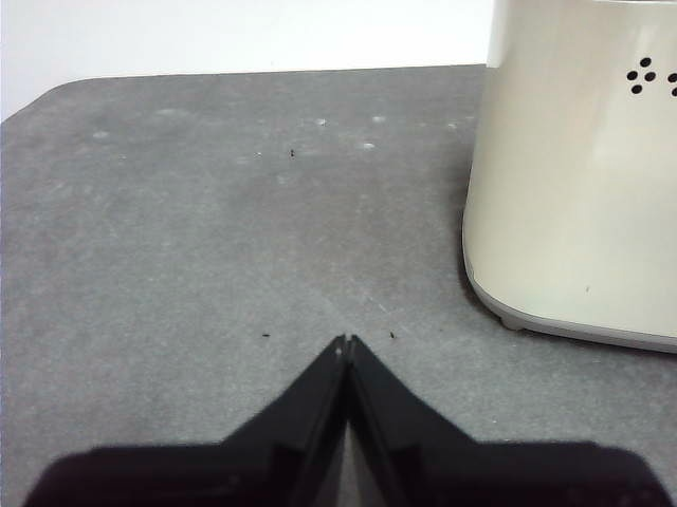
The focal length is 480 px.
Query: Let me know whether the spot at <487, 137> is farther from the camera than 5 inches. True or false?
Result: True
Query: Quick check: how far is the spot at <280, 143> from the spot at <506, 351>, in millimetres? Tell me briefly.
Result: The straight-line distance between the spot at <280, 143> and the spot at <506, 351> is 328 millimetres.
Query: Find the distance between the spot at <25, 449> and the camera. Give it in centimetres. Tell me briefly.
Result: The camera is separated from the spot at <25, 449> by 22.2 centimetres.
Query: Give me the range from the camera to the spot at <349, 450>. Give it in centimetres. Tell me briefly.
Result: The distance between the lens and the spot at <349, 450> is 21.5 centimetres.
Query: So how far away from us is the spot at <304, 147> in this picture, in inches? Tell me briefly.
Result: From the viewpoint of this photo, the spot at <304, 147> is 19.1 inches away.
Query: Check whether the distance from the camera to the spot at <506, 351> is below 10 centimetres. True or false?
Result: False
